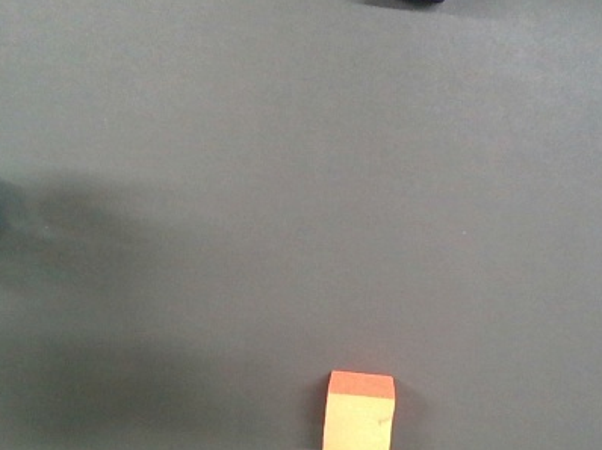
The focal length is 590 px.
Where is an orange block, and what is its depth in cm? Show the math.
Location: (360, 409)
Edges: (325, 413), (390, 420)
Size in the image = √((390 - 325)² + (420 - 413)²) = 65 px
Actual size ≈ 5.9 cm
Depth = focal length · actual size / size in the image = 590 · 5.9 / 65 = 53.6 cm
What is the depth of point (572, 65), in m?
0.52
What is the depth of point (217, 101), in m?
0.54
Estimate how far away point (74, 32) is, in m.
0.54
